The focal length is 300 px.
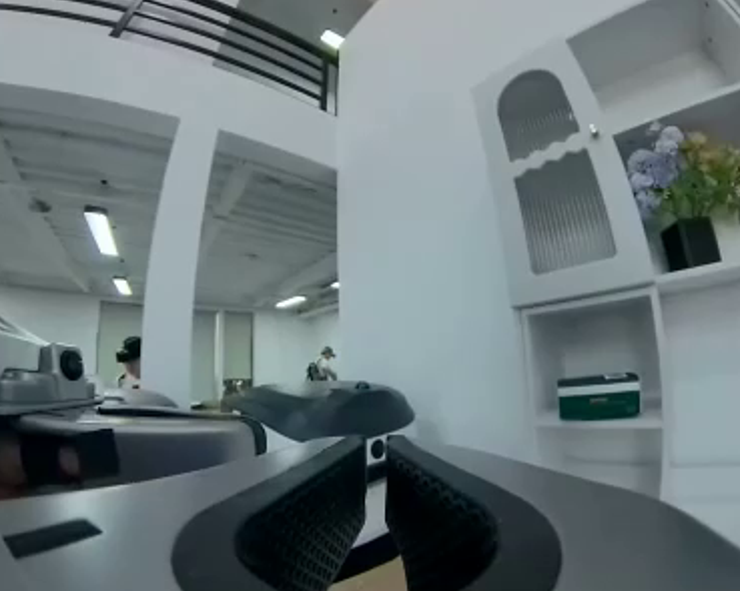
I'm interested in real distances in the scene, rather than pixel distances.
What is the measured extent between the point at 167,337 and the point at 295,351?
17.393ft

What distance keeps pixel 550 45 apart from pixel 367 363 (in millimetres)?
1409

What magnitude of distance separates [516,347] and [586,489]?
2.931 feet

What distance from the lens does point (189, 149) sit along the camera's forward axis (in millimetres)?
1313

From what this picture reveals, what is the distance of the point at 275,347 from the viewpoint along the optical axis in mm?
6189

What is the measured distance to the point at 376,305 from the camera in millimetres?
1444

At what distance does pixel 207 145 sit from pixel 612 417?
6.206 ft

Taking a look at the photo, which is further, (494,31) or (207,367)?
(207,367)

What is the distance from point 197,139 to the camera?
1.34 metres

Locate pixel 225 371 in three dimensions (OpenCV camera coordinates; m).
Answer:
(-3.004, 1.589, 5.945)

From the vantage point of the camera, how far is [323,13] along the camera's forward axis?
2244mm

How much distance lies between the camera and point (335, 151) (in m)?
1.90

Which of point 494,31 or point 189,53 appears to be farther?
point 189,53

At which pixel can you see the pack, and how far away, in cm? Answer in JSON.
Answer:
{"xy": [600, 397], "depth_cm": 47.8}

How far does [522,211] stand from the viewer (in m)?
0.64

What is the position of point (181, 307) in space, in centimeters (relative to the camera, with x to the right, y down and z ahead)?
(-82.9, 5.7, 122.6)

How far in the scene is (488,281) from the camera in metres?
0.96

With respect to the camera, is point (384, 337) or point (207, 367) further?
point (207, 367)
